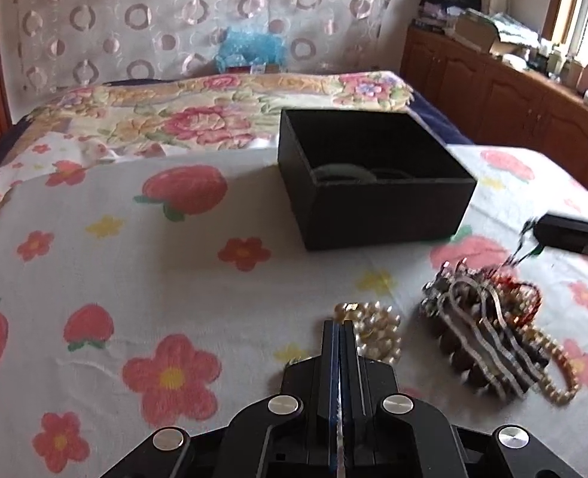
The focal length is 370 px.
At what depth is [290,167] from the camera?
0.954ft

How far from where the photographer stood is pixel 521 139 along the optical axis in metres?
1.358

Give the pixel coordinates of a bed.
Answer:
(219, 115)

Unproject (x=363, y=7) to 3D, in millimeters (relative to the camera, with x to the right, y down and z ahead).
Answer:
(367, -1358, 1821)

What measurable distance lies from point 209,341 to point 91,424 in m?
0.084

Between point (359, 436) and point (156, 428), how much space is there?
5.08 inches

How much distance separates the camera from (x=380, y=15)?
6.181 ft

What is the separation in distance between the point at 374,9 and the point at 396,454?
7.567 ft

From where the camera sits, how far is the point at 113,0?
1.473 m

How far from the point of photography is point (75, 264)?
0.235 metres

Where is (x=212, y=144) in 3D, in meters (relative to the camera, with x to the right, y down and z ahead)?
(-0.224, -0.252, 0.952)

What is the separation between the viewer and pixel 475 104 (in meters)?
1.600

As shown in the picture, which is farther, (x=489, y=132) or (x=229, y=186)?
(x=489, y=132)

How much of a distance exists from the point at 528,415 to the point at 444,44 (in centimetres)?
208.1

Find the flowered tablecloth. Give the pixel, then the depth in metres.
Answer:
[112,264], 0.238 metres

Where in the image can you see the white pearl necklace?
(379, 325)

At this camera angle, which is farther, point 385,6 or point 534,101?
point 385,6

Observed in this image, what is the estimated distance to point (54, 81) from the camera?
1.640 meters

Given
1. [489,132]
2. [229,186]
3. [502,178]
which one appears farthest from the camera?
[489,132]

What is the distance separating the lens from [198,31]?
1753mm
